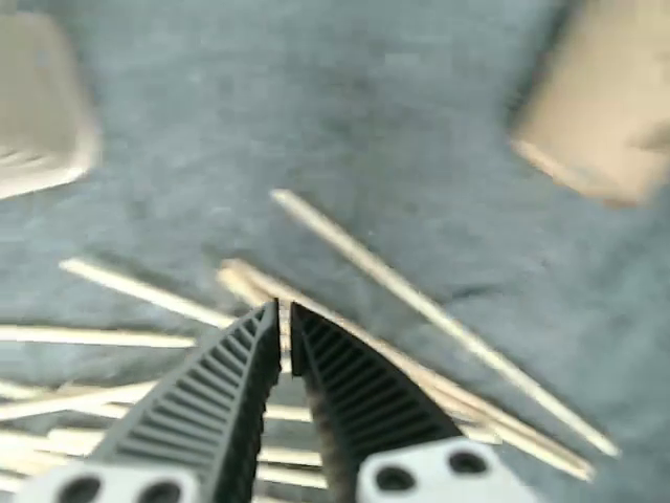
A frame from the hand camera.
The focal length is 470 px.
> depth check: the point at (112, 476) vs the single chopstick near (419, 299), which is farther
I think the single chopstick near (419, 299).
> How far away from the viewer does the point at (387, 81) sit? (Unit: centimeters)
It's 21.3 cm away.
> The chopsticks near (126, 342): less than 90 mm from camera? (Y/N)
N
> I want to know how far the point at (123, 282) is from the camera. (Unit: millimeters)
I'd estimate 213 mm.
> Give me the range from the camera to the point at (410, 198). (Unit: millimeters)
The point at (410, 198) sits about 216 mm away.
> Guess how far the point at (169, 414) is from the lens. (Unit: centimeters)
About 8.9 cm from the camera.
